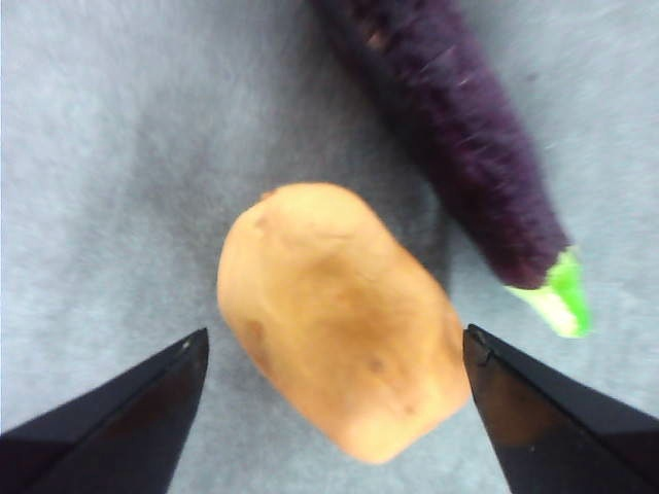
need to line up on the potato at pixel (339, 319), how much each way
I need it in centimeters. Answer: Right: 0.1 centimeters, then up: 0.7 centimeters.
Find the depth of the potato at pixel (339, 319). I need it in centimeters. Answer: Roughly 13.0 centimeters.
